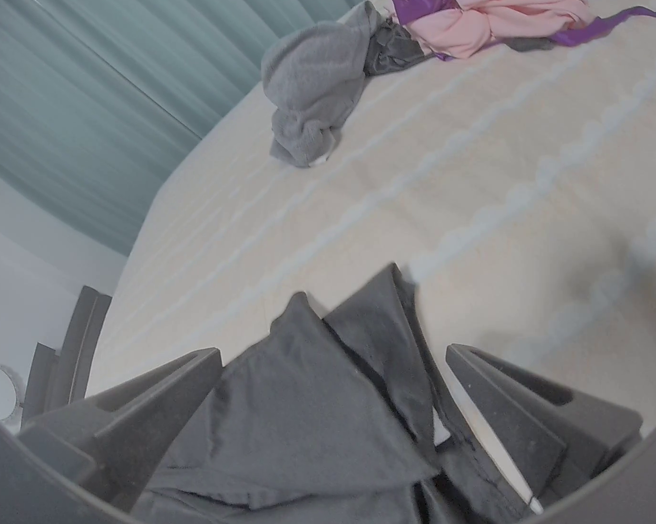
<question>From this vantage point, how far off is the surface at (292, 243)?</question>
<answer>25 cm.</answer>
<question>From the camera, how far is the surface at (522, 220)?</question>
<answer>13 cm.</answer>
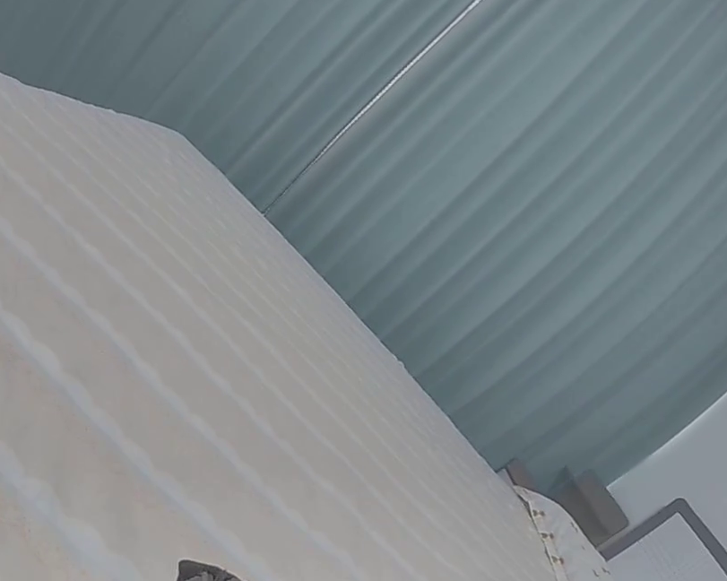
<question>From this vantage point, how far off is the surface at (482, 403)?</question>
<answer>173 cm.</answer>
<question>From the camera, how far is the surface at (453, 95)?</question>
<answer>151 cm.</answer>
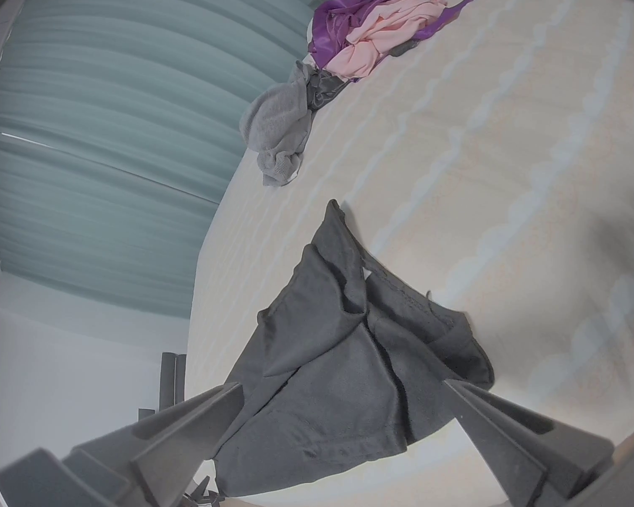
<question>From this vantage point, how far off is the surface at (473, 111)?</question>
<answer>14 cm.</answer>
<question>From the camera, how far is the surface at (404, 148)?</question>
<answer>19 cm.</answer>
